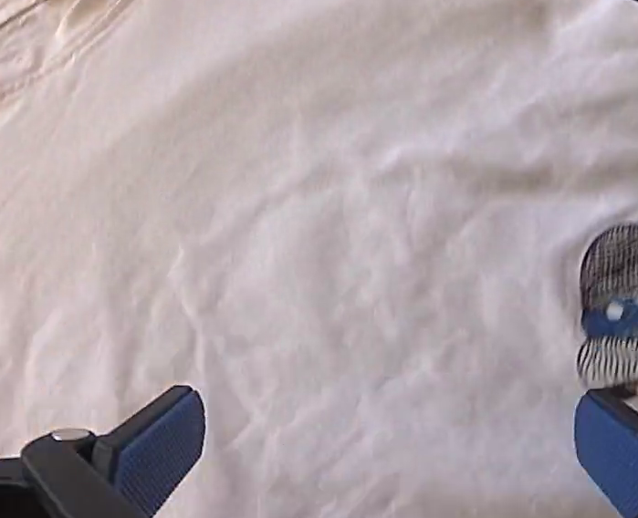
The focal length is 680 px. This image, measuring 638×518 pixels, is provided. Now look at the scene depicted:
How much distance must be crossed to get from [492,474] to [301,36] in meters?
0.157

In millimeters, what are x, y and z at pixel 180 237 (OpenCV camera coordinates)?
(-44, -7, 213)

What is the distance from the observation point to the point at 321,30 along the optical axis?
22.9cm

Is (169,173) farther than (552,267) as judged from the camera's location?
Yes

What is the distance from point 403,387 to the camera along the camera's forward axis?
0.183m

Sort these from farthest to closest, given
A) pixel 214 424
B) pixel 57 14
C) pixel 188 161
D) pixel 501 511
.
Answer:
pixel 57 14 > pixel 188 161 > pixel 214 424 > pixel 501 511

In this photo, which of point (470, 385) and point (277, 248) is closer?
point (470, 385)

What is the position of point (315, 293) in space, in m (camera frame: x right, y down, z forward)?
(-0.001, 0.010, 0.198)

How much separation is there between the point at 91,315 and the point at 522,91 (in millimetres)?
156

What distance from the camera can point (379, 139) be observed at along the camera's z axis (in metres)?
0.211

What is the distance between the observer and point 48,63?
254 millimetres

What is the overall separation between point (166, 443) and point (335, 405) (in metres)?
0.067

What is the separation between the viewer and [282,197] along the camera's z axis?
8.29 inches

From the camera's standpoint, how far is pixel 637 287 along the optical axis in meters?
0.180

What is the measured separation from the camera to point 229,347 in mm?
198

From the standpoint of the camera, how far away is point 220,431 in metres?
0.190

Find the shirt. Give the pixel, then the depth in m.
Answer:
[235,133], 0.222 m

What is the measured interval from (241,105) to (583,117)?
113 mm
